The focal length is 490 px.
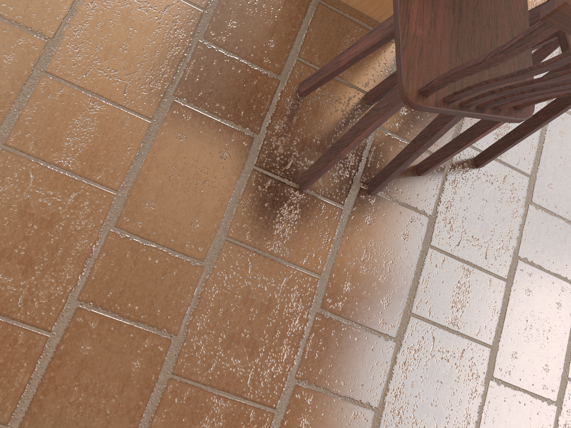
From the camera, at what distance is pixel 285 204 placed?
1.94m

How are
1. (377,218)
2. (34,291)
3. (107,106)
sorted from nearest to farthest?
1. (34,291)
2. (107,106)
3. (377,218)

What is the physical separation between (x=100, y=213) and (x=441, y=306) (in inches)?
54.9

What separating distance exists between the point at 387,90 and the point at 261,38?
1.84 feet

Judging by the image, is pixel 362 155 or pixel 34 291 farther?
pixel 362 155

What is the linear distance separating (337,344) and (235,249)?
54cm

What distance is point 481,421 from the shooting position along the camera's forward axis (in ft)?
6.64

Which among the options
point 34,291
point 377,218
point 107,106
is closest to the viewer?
point 34,291

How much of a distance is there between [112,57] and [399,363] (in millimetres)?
1610

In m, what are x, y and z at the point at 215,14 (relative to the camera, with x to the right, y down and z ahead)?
(-0.28, -0.80, 1.99)

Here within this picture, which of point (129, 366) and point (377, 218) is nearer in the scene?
point (129, 366)

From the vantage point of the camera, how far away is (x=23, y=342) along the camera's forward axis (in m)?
1.60

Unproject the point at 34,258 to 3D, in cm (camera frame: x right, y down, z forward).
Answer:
(-84, 15, 165)

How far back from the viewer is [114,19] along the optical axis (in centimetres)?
187

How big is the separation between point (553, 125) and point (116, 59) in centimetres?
202

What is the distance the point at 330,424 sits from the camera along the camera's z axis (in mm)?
1838

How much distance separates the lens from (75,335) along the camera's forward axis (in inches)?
64.7

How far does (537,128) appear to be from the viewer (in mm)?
1863

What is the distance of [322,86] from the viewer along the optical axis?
2.08m

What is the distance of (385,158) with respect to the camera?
82.8 inches

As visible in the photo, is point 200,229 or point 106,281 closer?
point 106,281

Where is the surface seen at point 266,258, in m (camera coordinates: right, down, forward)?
(-0.07, 0.17, 1.88)

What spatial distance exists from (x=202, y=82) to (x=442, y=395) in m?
1.57
